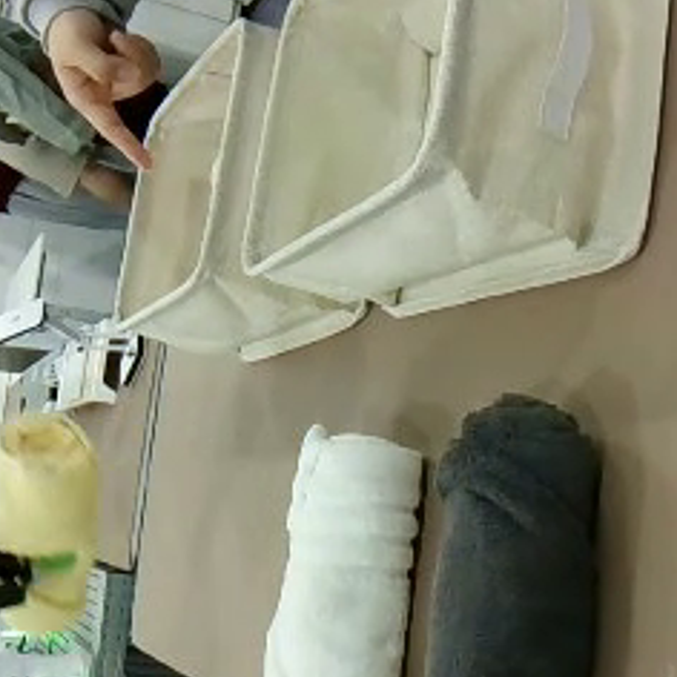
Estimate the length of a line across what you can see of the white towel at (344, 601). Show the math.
Physical size: about 8.2 cm
Edges: (279, 591), (409, 612)
Size in pixels = sqrt((409 - 279)^2 + (612 - 591)^2) = 132 px
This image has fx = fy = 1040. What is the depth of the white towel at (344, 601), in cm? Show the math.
Depth = focal length * physical size / size in pixels = 1040 * 8.2 / 132 = 64.6 cm
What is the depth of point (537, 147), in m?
0.486
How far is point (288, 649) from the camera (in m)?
0.630
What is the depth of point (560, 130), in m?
0.489
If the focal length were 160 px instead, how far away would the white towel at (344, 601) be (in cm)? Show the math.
Depth = focal length * physical size / size in pixels = 160 * 8.2 / 132 = 9.9 cm
